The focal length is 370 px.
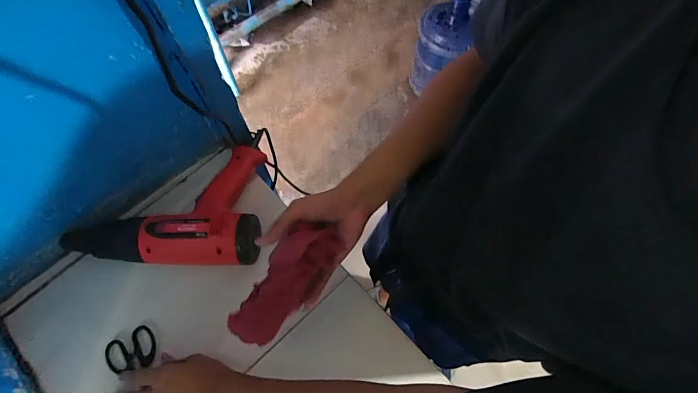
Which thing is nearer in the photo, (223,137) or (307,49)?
(223,137)

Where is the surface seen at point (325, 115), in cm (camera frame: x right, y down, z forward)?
(-10.7, -36.8, 169.0)

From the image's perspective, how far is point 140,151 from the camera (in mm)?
525

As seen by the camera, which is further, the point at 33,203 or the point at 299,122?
the point at 299,122

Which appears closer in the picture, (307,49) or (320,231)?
(320,231)

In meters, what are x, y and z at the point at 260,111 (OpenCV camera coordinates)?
(-0.397, -0.379, 1.668)

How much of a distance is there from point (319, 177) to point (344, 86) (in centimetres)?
48.8

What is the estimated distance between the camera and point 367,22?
184.2cm

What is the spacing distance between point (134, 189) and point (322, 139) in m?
1.14

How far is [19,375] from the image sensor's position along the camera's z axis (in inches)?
18.71

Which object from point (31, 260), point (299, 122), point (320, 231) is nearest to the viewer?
point (320, 231)

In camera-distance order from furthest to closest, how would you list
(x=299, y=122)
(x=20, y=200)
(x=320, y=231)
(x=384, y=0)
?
(x=384, y=0) > (x=299, y=122) > (x=20, y=200) > (x=320, y=231)

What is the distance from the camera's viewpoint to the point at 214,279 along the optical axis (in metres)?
0.51

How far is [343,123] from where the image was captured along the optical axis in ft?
5.54

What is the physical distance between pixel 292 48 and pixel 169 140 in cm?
139.3

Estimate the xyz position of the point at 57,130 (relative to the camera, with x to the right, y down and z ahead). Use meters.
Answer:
(-0.328, -0.074, 0.420)

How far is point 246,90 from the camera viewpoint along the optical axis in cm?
171.0

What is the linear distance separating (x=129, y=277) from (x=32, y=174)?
17.3 cm

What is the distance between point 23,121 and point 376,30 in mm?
1674

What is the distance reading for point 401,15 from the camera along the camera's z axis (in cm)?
184.3

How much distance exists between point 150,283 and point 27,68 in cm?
29.3

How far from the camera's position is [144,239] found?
494 mm

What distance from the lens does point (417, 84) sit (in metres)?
1.57
